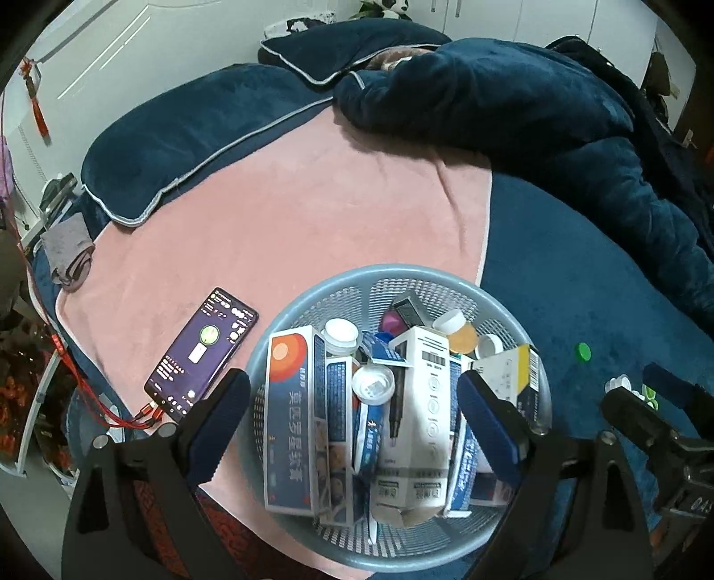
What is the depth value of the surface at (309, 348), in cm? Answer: Approx. 18.2cm.
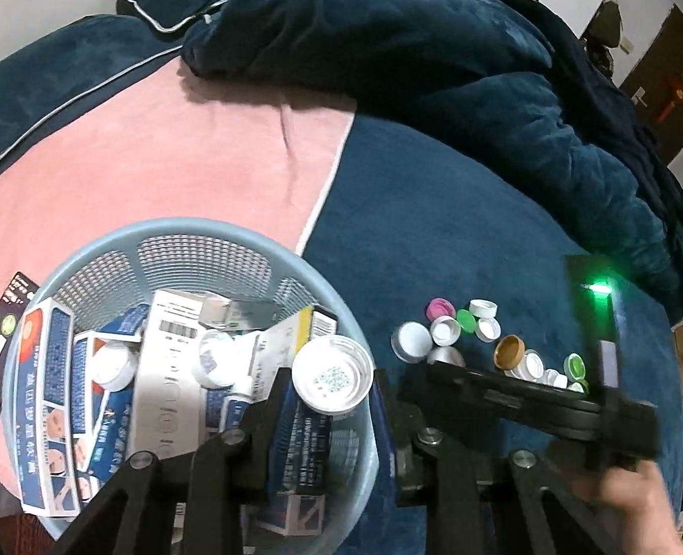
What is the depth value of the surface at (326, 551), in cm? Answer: Approx. 12.2cm.
